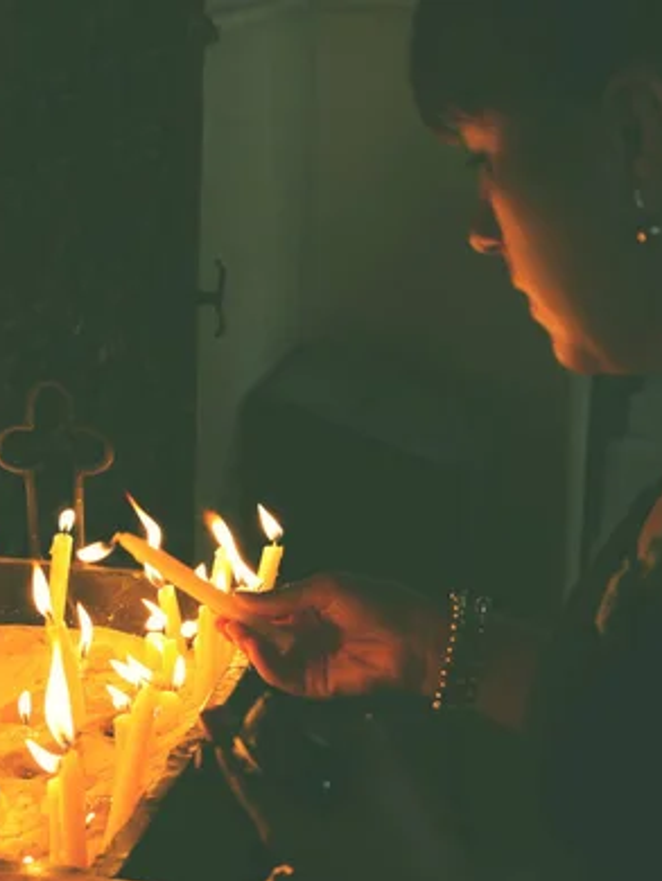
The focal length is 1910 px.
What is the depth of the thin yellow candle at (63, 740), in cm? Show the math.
Endpoints: (51, 650), (83, 867)
True size ≈ 25.2 cm
Size in pixels = √((83 − 51)² + (867 − 650)²) = 219 px
Distance from the camera = focal length × true size / size in pixels = 1910 × 25.2 / 219 = 219.8 cm
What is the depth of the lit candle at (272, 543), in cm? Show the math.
Endpoints: (263, 504), (263, 591)
True size ≈ 13.5 cm
Size in pixels = 591 − 504 = 87 px
Distance from the camera = focal length × true size / size in pixels = 1910 × 13.5 / 87 = 296.4 cm
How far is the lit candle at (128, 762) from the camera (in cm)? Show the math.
Endpoints: (146, 679), (104, 846)
True size ≈ 20.9 cm
Size in pixels = √((146 − 104)² + (846 − 679)²) = 172 px
Distance from the camera = focal length × true size / size in pixels = 1910 × 20.9 / 172 = 232.1 cm
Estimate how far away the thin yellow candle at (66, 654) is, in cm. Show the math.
Endpoints: (34, 564), (84, 717)
True size ≈ 23.0 cm
Size in pixels = √((84 − 34)² + (717 − 564)²) = 161 px
Distance from the camera = focal length × true size / size in pixels = 1910 × 23.0 / 161 = 272.9 cm
